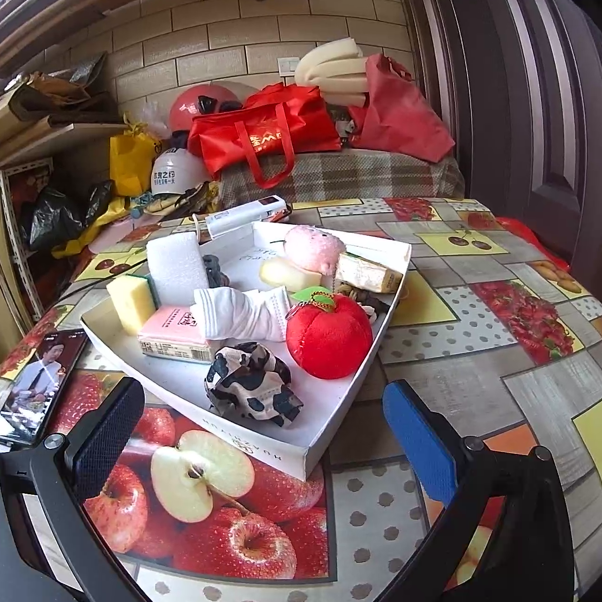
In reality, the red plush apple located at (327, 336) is 6.3 cm wide.
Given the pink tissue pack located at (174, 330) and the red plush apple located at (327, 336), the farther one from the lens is the pink tissue pack.
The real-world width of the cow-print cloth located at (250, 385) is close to 5.3 cm.
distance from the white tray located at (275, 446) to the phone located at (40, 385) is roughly 23.4 cm
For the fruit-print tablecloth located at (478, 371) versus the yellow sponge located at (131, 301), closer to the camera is the fruit-print tablecloth.
